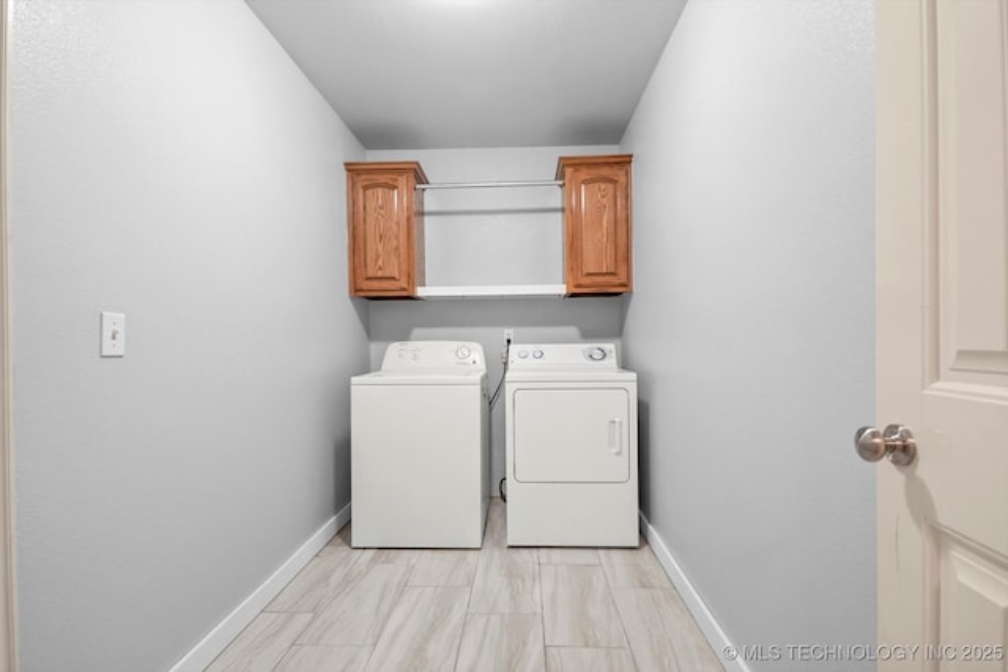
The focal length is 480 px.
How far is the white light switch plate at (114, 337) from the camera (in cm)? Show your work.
Endpoints: (112, 312), (111, 358)
Physical span ≈ 11.1 cm
Span in pixels = sqrt((112 - 111)^2 + (358 - 312)^2) = 46 px
Depth = focal length * physical span / span in pixels = 480 * 11.1 / 46 = 115.8 cm
